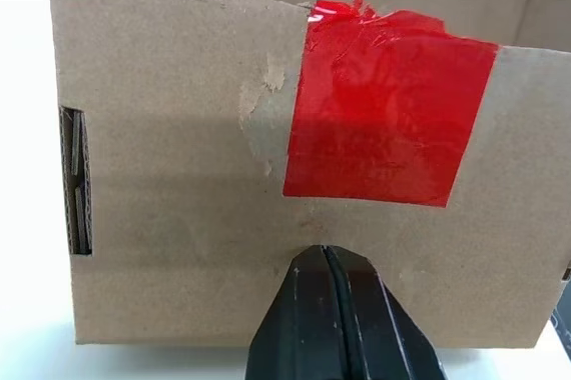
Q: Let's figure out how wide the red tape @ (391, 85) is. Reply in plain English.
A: 40mm
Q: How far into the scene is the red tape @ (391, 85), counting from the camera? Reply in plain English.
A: 84mm or so.
